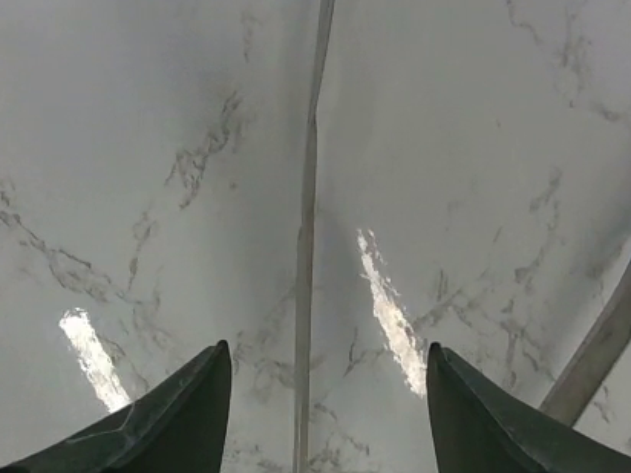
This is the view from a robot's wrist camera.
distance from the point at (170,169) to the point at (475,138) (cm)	10.0
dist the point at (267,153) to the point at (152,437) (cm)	12.2
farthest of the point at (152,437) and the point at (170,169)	point at (170,169)
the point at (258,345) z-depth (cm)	20.0
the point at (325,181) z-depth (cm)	19.8
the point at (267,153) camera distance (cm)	19.6
